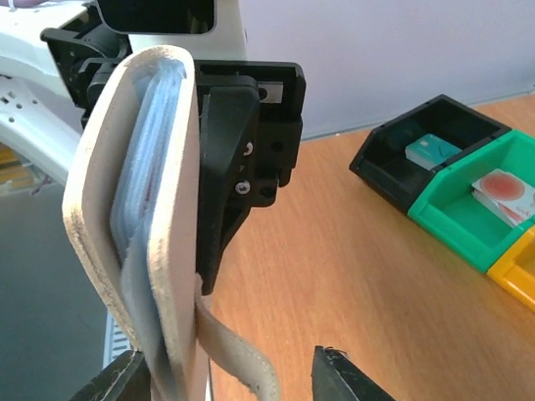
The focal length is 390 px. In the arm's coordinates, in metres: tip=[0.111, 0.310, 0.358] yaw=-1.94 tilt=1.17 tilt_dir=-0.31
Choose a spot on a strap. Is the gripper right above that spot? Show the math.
Strap: at (225, 347)
Where the gripper would land: (231, 369)
Offset right in the image ≈ -0.003 m
Offset up in the image ≈ 0.011 m
Image right, in the arm's axes = (cos(yaw), sin(yaw)) = (cos(-1.94), sin(-1.94)) = (-0.361, -0.933)
Image up, in the arm's axes = (-sin(yaw), cos(yaw)) = (0.933, -0.361)
Move = offset right · image right + offset up · image up = -0.003 · (-0.361, -0.933) + 0.011 · (0.933, -0.361) = (0.011, -0.001) m
New position = tip + move = (0.111, 0.310) + (0.011, -0.001) = (0.122, 0.309) m
Length of the move = √(0.011² + (-0.001)²) = 0.011 m
Lined up (within 0.02 m)? 0.011 < 0.02, so yes
